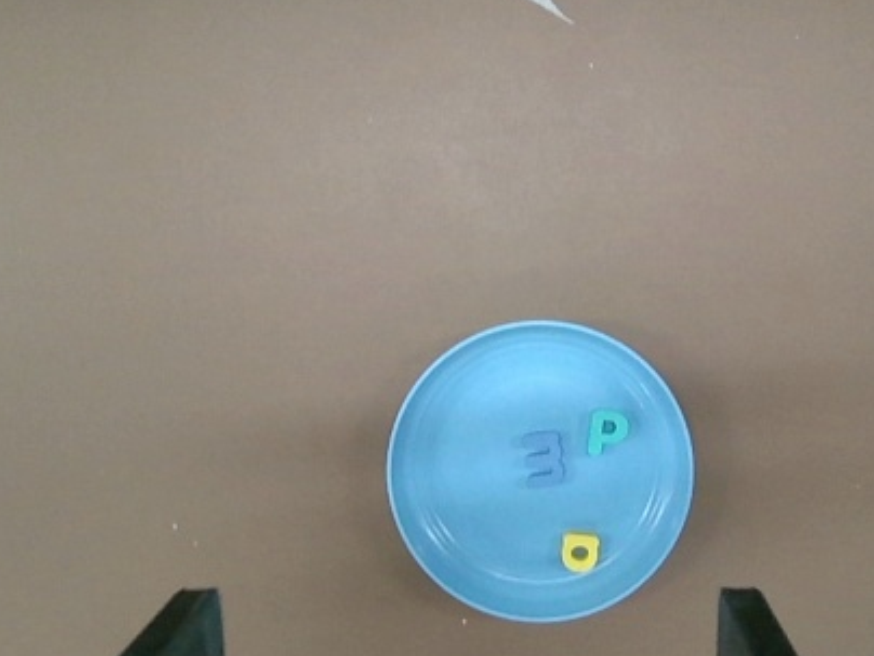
The gap from the gripper tips to the blue plate at (455, 509) is around forty centimetres.
